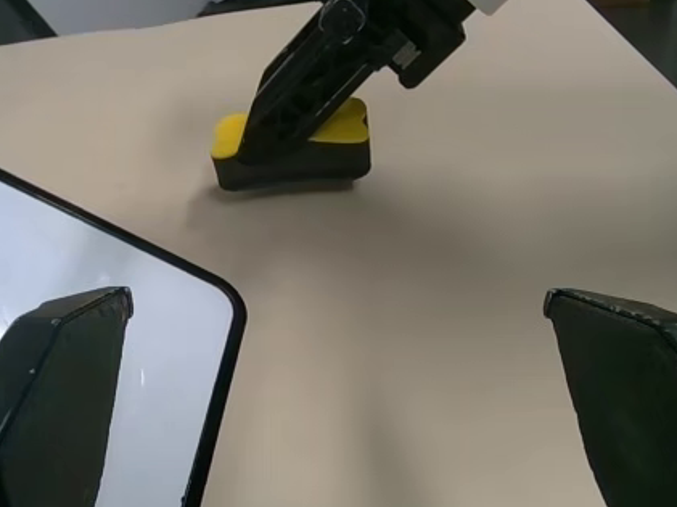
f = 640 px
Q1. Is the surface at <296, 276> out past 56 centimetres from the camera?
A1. No

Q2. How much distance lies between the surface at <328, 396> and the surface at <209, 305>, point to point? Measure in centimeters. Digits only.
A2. 4.9

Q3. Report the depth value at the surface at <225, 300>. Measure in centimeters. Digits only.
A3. 19.6

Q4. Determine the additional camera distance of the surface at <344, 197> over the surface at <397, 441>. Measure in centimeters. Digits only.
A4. 10.5

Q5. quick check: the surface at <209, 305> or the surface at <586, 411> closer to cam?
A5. surface at <586, 411>

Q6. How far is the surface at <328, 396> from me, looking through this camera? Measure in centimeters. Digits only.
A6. 20.6

